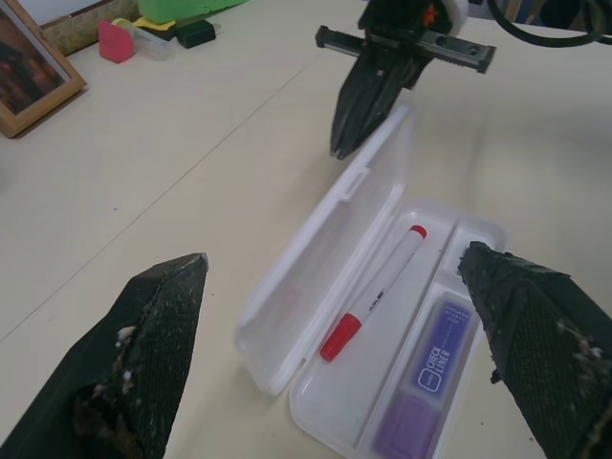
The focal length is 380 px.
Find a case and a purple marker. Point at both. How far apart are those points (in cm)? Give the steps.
Case: at (345, 399), depth ≈ 22.1 cm
Purple marker: at (413, 418), depth ≈ 20.7 cm
Gap across the image ≈ 3.6 cm
Depth gap = 22.1 - 20.7 = 1.4 cm
Total distance = √(gap across the image² + depth gap²) = √(3.6² + 1.4²) = 3.9 cm
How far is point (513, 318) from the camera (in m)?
0.078
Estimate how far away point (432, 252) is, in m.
0.282
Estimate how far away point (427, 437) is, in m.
0.201
